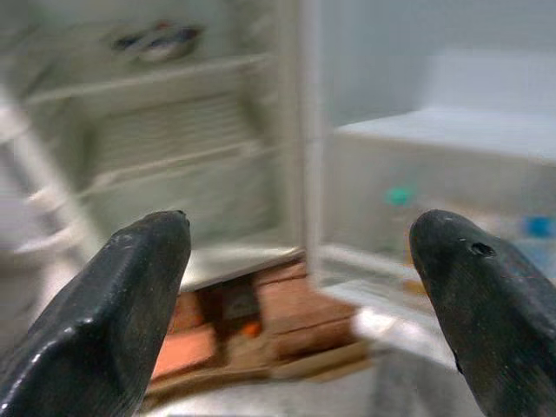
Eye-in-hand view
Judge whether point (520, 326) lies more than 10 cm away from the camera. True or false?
false
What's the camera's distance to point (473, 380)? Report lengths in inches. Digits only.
2.9
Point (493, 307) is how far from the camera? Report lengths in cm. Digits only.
6.7
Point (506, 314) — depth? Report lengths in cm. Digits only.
6.4
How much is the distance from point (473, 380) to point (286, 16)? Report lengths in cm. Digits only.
47.8
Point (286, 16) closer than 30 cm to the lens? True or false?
false
